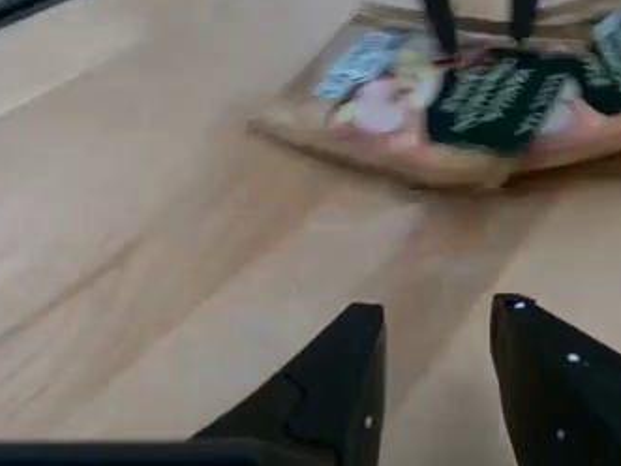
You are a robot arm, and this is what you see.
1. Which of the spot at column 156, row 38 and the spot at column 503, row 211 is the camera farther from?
the spot at column 156, row 38
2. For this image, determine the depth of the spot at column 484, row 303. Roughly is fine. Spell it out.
one hundred twenty-nine millimetres
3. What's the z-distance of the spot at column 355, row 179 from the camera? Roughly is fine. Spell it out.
one hundred fifty-seven millimetres
